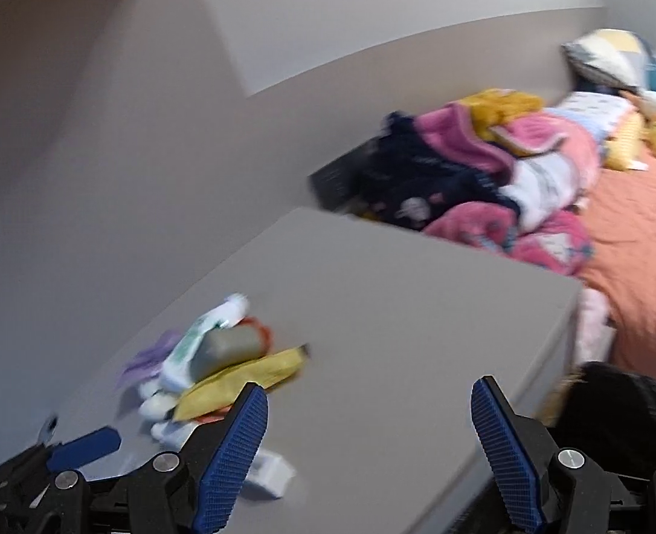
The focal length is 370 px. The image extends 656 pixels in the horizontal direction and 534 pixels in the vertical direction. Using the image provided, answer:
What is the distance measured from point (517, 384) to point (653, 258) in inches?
25.23

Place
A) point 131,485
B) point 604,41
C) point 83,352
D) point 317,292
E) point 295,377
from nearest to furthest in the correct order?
point 131,485, point 295,377, point 317,292, point 83,352, point 604,41

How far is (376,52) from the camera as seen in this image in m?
0.673

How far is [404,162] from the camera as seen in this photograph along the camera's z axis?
596 mm

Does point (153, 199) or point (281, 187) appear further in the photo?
point (281, 187)

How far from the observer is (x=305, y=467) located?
0.848 feet

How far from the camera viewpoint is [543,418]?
0.309 metres

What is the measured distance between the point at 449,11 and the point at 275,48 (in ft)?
1.718

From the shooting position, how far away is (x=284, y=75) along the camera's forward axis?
0.582 m

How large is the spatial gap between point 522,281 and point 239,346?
0.275 metres

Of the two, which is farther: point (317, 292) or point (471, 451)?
point (317, 292)

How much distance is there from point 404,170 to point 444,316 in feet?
1.125

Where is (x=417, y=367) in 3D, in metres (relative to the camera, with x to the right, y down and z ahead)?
(0.074, 0.084, 0.295)

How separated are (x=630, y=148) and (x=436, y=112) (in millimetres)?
856

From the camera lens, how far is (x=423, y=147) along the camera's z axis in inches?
22.72

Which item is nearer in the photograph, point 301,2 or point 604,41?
point 301,2

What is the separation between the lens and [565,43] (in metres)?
1.168

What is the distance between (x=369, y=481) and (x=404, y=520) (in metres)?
0.040

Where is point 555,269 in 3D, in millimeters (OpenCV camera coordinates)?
(386, -1, 549)

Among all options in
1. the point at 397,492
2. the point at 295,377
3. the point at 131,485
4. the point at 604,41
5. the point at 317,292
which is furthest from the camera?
the point at 604,41

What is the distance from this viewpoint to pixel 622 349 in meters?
0.541

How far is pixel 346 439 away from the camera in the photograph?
0.874 ft

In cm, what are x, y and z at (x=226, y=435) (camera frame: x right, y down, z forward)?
(-2.7, 4.3, 8.8)
